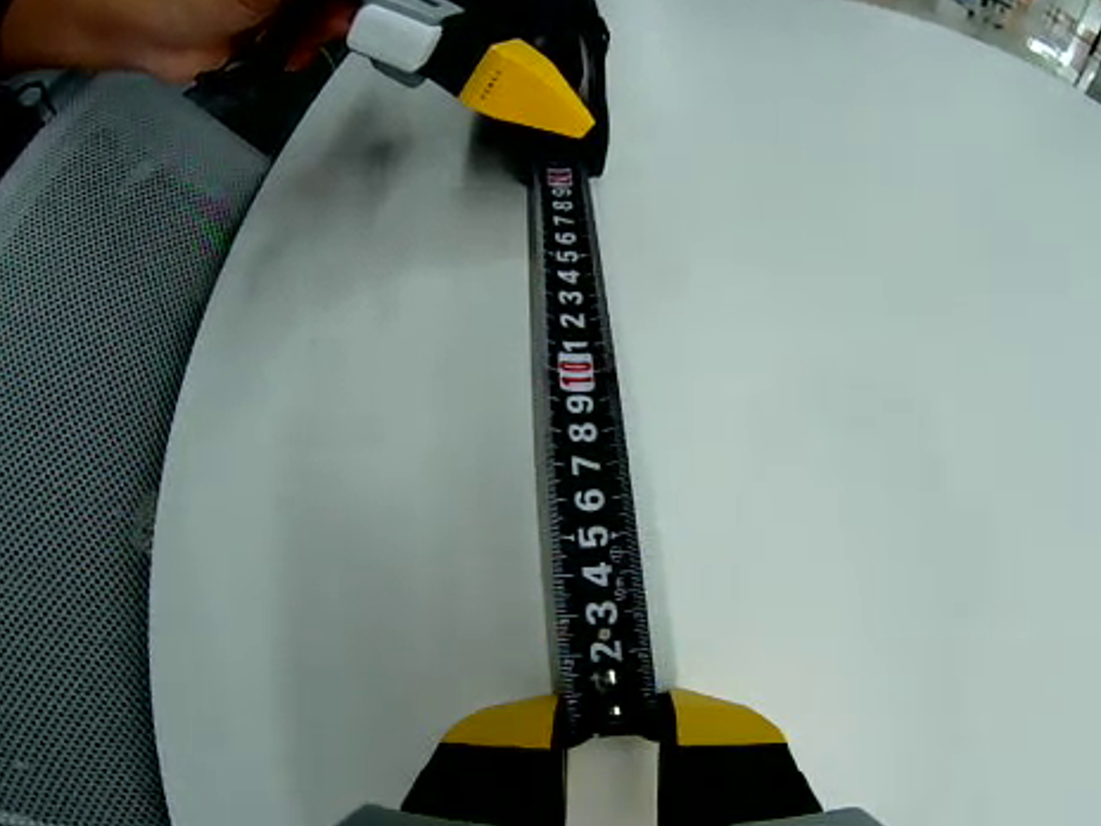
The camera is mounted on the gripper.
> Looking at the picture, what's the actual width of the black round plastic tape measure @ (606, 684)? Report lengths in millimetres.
Something like 22 millimetres.
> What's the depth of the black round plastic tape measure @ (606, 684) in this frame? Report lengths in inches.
The camera is 4.1 inches from the black round plastic tape measure @ (606, 684).
